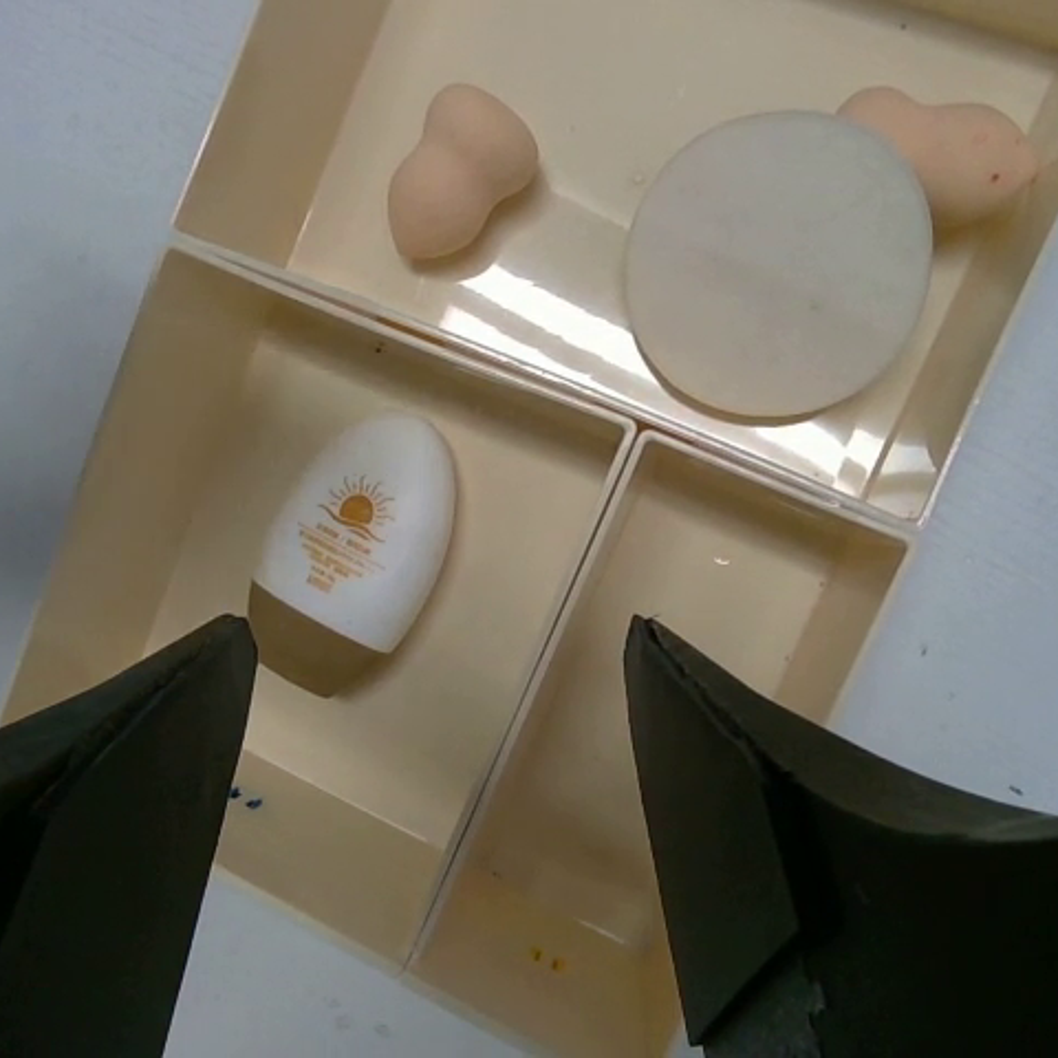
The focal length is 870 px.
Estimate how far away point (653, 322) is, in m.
0.271
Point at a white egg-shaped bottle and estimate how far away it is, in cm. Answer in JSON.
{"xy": [358, 534], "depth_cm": 28.6}
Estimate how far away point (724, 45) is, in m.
0.282
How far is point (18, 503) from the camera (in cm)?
34.6
